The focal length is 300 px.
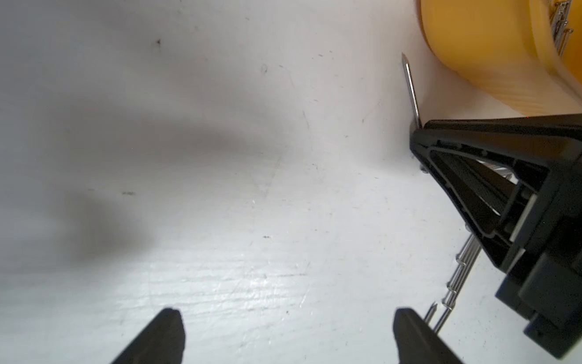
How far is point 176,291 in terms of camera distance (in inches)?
5.09

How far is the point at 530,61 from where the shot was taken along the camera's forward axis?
13.3 cm

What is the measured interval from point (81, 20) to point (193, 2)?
0.038 meters

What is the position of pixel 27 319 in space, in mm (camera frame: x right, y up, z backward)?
(-89, -43, -105)

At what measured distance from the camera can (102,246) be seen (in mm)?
111

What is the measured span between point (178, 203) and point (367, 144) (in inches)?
4.10

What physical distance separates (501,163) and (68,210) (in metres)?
0.179

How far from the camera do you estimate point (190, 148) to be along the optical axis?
119 mm

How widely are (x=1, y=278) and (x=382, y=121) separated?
174 mm

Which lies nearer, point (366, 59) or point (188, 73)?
point (188, 73)

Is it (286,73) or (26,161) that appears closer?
(26,161)

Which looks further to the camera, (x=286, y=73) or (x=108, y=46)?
(x=286, y=73)

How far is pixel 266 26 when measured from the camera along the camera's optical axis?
0.405 feet

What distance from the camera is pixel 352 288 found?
0.609 ft

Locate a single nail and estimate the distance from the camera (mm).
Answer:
(411,89), 176 mm

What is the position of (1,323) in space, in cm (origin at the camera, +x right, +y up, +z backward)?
(-9.5, -4.3, -10.1)

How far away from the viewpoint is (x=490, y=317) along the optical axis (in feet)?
0.970

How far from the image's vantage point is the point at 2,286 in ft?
0.325
